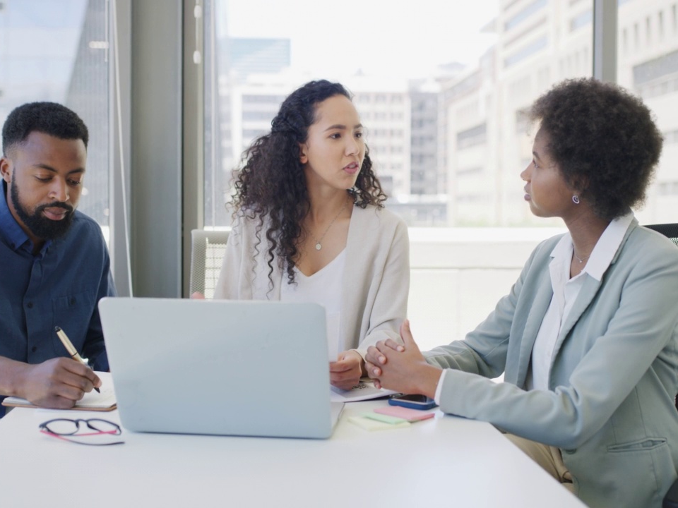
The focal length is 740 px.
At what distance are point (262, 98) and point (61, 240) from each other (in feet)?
3.97

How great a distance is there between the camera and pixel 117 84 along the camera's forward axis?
2.74 meters

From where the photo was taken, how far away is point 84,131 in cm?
206

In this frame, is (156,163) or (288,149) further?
(156,163)

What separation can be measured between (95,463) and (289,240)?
3.88 feet

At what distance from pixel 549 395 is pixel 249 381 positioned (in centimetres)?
57

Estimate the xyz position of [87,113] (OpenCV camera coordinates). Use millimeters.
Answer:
(-957, -533, 2788)

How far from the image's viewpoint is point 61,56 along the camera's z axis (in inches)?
109

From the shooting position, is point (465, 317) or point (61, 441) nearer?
point (61, 441)

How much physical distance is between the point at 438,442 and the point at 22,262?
1253 millimetres

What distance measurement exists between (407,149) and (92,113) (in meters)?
1.24

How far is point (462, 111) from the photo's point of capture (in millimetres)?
2990

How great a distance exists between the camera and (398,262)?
2.15m

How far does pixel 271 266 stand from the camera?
2.21 m

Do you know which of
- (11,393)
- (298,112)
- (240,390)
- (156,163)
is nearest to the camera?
(240,390)

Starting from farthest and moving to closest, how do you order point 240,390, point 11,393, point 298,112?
point 298,112 > point 11,393 > point 240,390

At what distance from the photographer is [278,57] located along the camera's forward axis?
9.71ft

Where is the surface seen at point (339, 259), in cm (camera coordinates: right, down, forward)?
(0, 2, 219)

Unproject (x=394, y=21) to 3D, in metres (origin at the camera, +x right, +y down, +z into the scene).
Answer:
(0.22, -0.93, 2.95)

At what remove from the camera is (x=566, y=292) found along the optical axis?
175 centimetres

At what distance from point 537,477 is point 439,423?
0.31 metres

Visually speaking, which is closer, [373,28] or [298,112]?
[298,112]

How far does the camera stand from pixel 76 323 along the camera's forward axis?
79.4 inches
